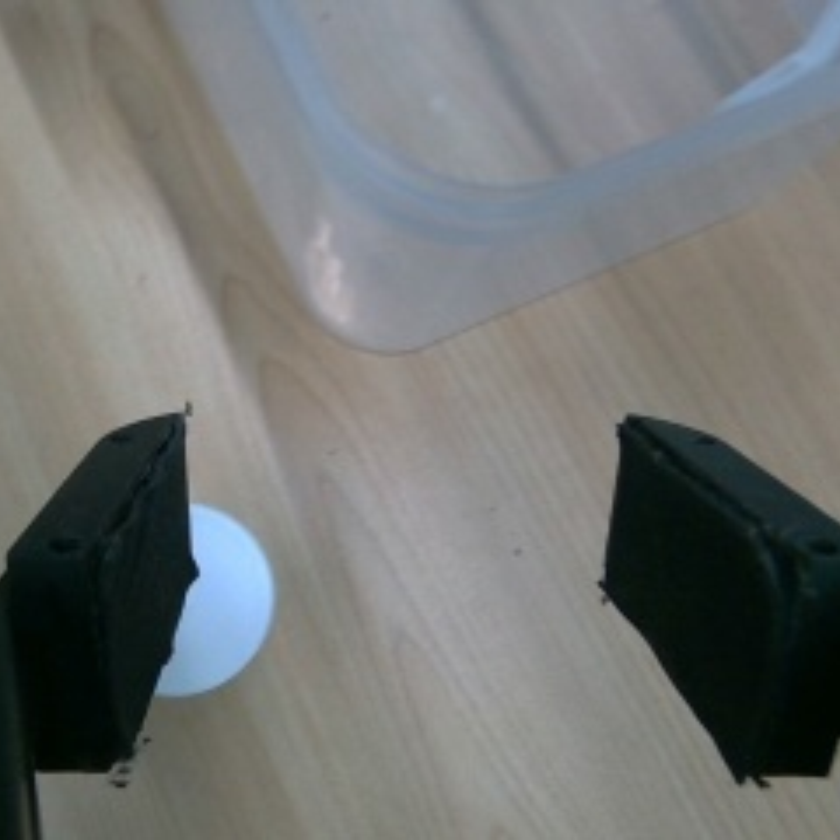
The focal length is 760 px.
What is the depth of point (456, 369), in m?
0.233
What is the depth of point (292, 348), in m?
0.229
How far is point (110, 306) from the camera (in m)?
0.227
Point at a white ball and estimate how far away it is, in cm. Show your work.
Location: (211, 600)
Edge pixels: (207, 691), (239, 523)
Size in the image = √((239 − 207)² + (691 − 523)²) = 171 px
Real size ≈ 3.5 cm
Depth = focal length × real size / size in the image = 760 × 3.5 / 171 = 15.6 cm
